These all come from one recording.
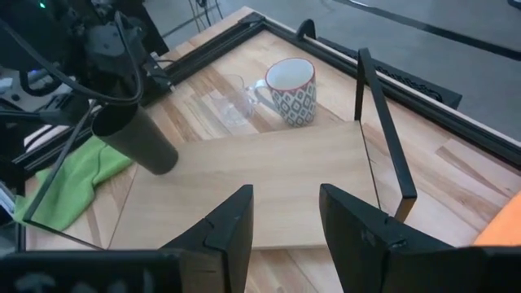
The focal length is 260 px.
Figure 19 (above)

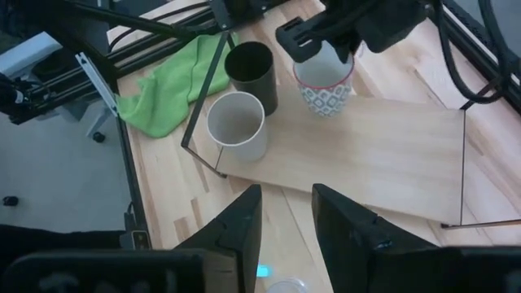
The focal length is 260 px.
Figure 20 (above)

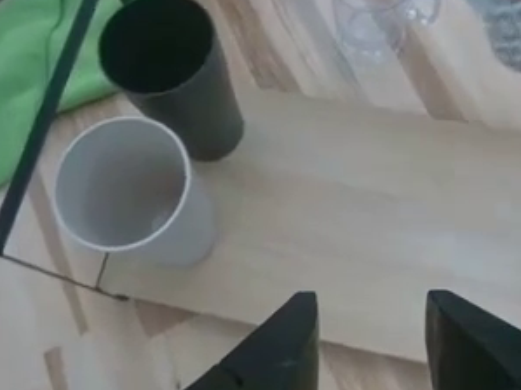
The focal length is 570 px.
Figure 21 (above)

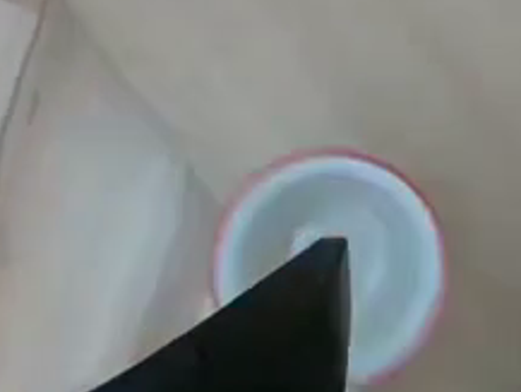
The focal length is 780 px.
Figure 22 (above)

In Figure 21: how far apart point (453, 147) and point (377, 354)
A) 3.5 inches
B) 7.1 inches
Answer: B
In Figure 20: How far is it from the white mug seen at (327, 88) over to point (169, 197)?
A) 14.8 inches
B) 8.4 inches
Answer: A
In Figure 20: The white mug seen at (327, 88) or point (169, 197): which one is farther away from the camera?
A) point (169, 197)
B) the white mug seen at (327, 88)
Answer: A
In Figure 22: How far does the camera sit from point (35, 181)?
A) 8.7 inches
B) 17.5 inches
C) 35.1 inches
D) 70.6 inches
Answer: B
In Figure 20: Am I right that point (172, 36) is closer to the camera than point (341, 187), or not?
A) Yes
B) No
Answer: B
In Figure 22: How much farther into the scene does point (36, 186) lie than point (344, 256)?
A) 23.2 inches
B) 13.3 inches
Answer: B
